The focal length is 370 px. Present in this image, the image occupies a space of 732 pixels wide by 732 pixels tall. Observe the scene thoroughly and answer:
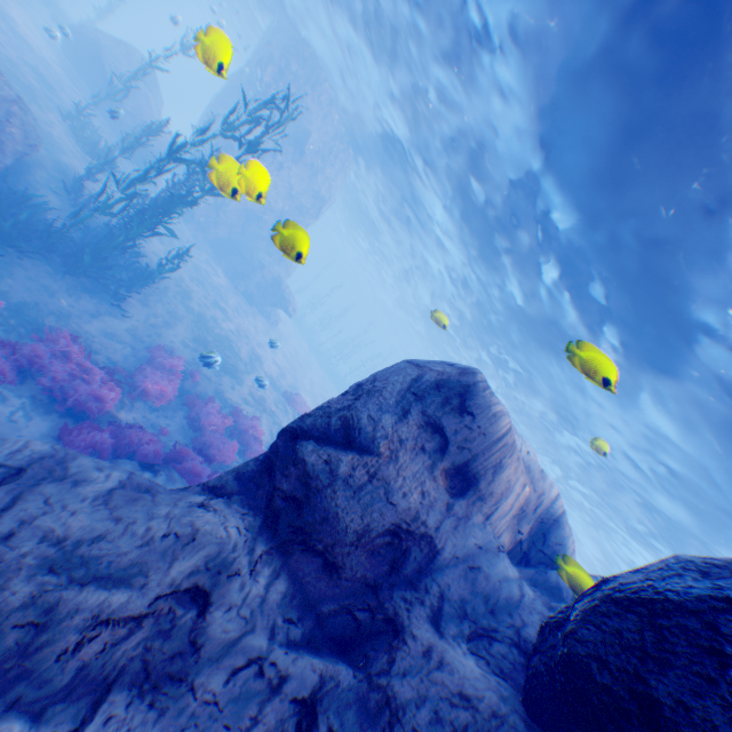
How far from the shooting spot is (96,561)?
378 cm

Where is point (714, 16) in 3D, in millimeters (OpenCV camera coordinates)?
(5550, -5568, 5832)

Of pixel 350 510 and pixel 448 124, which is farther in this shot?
pixel 448 124

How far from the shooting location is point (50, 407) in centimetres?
822

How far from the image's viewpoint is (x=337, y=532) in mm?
4594

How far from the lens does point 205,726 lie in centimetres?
351

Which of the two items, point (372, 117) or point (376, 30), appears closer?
point (376, 30)

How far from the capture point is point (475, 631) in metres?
4.42

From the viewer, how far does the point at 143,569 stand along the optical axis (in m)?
3.83

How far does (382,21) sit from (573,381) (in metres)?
17.2

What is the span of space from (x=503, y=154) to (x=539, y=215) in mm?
2360

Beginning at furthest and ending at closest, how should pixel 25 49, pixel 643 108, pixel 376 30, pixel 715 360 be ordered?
pixel 25 49
pixel 376 30
pixel 715 360
pixel 643 108

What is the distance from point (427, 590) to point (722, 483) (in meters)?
13.6

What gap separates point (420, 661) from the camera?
400 centimetres

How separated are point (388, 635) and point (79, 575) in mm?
3376

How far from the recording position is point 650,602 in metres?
2.96

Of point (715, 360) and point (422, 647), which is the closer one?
point (422, 647)

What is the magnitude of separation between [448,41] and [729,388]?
13033 mm

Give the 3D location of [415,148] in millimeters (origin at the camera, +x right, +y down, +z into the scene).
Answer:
(2434, -10660, 17906)

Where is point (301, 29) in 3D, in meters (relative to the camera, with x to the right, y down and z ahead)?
(-3.92, -20.42, 22.19)

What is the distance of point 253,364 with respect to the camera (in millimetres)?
18922

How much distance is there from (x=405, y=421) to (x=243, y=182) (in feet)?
13.2

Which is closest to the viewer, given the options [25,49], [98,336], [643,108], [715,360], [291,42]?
[643,108]
